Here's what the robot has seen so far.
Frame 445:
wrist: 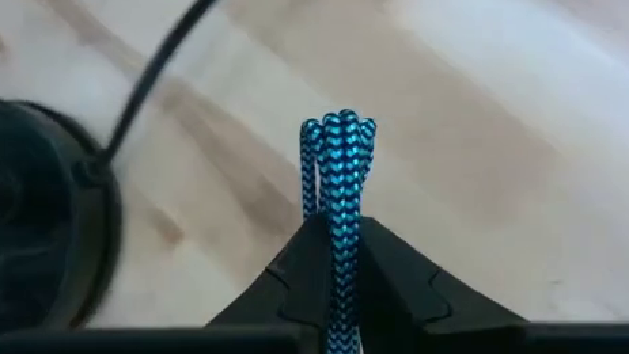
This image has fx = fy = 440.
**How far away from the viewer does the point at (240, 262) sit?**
roughly 19.6 centimetres

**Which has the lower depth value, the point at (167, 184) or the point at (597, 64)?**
the point at (597, 64)

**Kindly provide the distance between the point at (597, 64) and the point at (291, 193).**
roughly 13.6 centimetres

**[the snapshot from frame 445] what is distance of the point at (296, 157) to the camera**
roughly 19.6 centimetres

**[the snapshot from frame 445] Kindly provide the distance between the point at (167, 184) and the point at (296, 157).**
roughly 6.3 centimetres

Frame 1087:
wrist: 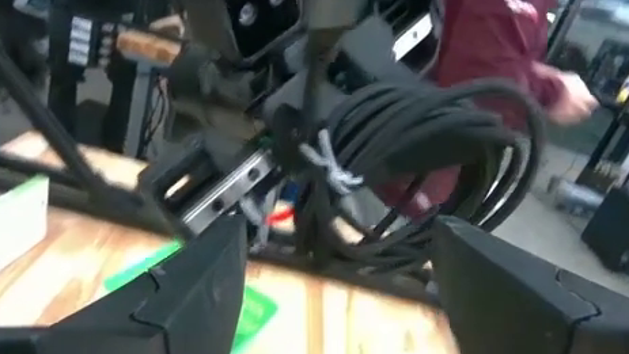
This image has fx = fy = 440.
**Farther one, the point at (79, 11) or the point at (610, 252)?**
the point at (610, 252)

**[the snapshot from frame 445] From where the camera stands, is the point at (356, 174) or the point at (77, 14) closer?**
the point at (356, 174)

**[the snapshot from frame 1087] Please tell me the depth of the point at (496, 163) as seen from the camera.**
roughly 15.0 centimetres

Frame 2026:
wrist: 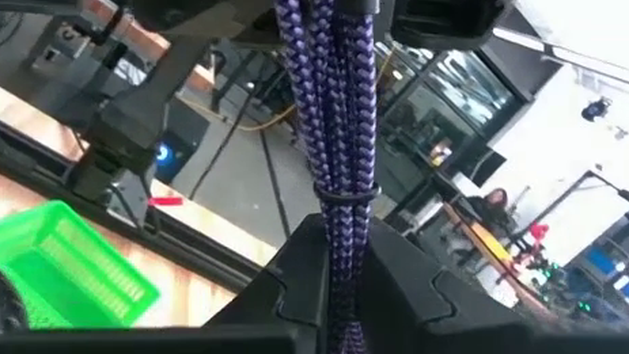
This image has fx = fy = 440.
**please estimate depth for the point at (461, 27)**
roughly 16.0 centimetres

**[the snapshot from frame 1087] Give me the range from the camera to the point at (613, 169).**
roughly 369.4 centimetres

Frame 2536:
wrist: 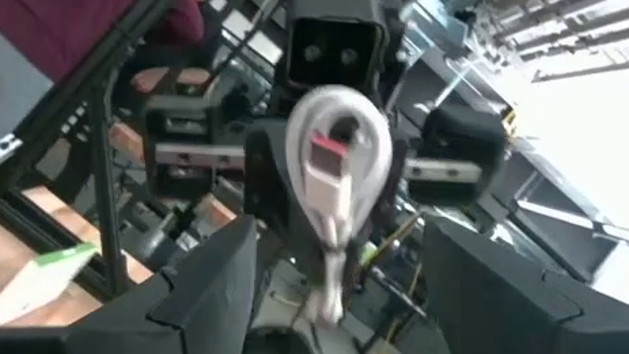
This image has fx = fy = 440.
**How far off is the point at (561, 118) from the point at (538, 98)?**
roughly 24.7 centimetres

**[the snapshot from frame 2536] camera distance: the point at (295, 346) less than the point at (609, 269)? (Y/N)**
Y

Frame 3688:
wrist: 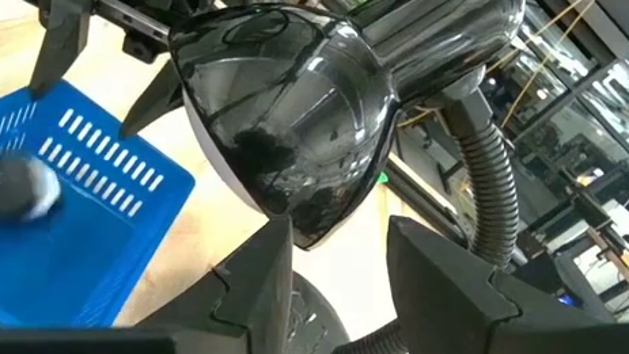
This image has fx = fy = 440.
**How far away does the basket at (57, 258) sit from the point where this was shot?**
roughly 25.8 centimetres

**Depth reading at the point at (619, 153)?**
roughly 421.1 centimetres

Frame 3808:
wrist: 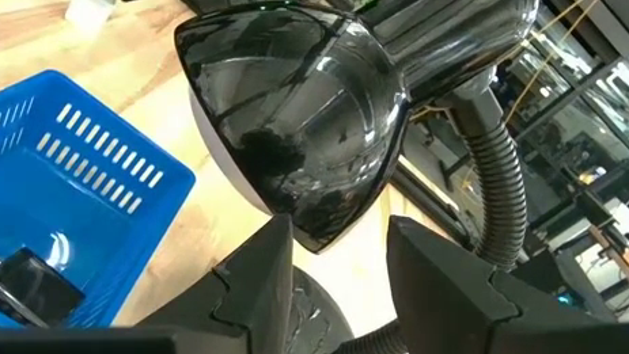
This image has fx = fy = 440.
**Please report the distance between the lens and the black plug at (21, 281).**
roughly 22.2 centimetres

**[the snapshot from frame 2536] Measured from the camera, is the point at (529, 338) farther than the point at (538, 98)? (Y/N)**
N

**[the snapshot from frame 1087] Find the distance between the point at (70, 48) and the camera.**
roughly 159.0 centimetres

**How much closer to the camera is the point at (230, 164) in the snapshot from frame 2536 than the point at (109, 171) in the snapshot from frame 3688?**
7.8 centimetres

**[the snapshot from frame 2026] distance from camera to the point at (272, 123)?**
roughly 482.0 centimetres

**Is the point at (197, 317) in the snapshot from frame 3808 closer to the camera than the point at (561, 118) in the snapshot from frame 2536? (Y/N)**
Y

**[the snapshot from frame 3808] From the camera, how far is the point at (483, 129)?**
roughly 22.1 centimetres

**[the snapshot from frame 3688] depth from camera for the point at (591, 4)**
roughly 376.9 centimetres

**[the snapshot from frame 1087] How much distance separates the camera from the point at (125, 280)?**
roughly 45.2 centimetres

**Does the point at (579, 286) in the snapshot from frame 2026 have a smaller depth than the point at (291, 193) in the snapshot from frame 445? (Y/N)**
N

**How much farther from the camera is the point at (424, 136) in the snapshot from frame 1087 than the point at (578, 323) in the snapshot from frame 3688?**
9.1 centimetres

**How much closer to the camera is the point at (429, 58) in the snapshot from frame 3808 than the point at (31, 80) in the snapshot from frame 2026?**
180.6 centimetres

